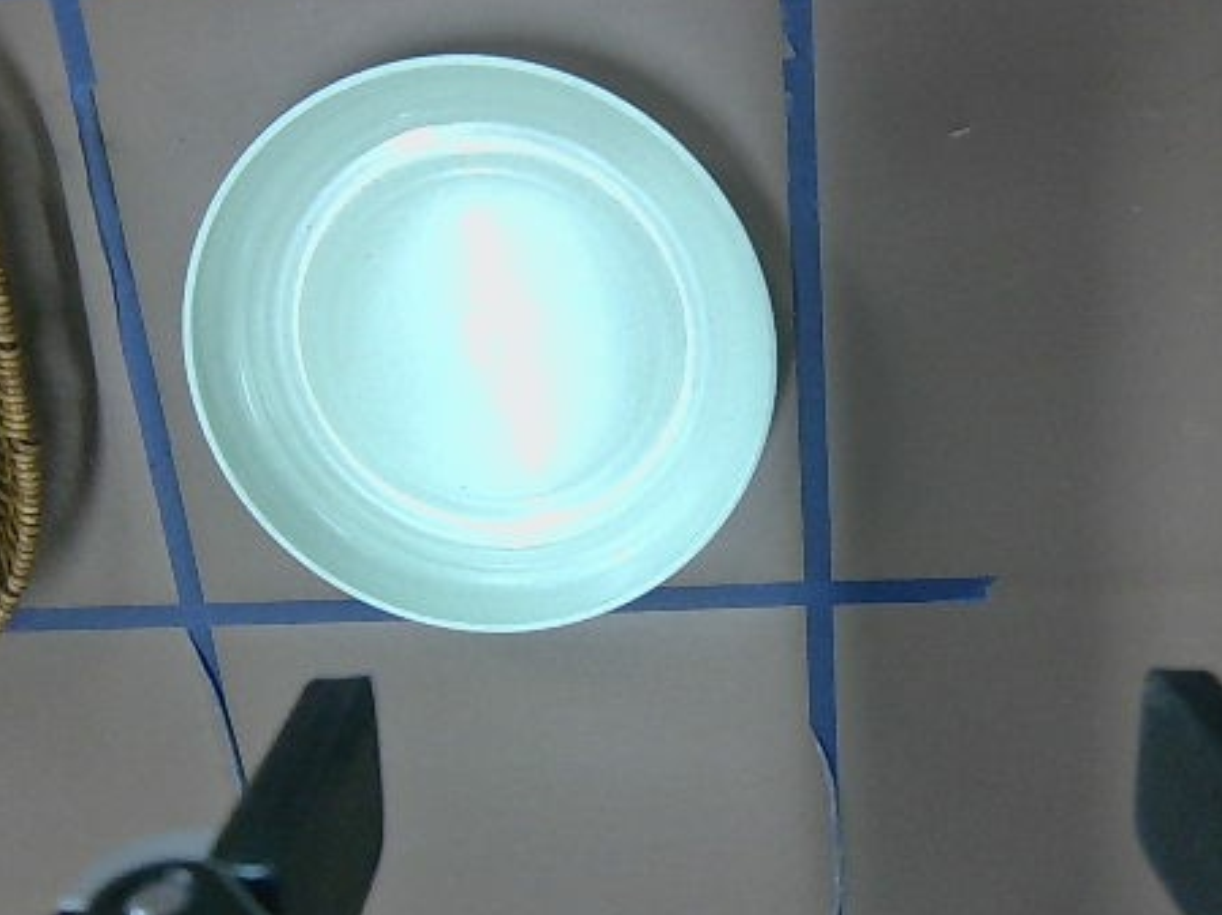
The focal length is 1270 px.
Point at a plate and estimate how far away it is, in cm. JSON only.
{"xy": [484, 332], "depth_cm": 43.2}
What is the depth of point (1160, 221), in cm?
41.1
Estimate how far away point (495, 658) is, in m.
0.482
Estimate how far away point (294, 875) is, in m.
0.112
